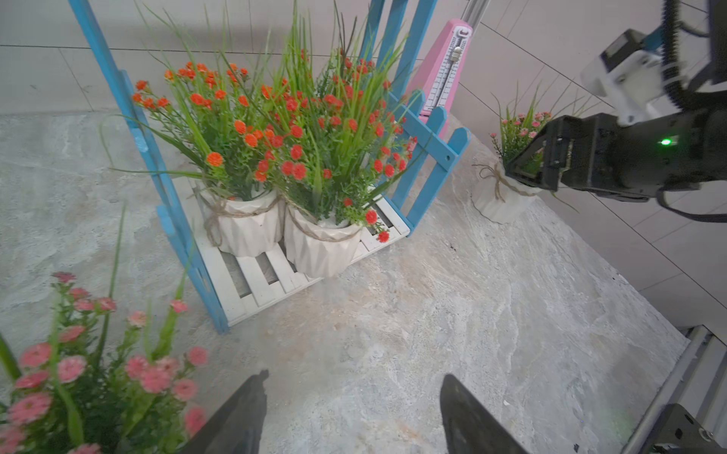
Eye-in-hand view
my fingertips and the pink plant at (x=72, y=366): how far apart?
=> The fingertips are 12.1 centimetres from the pink plant at (x=72, y=366).
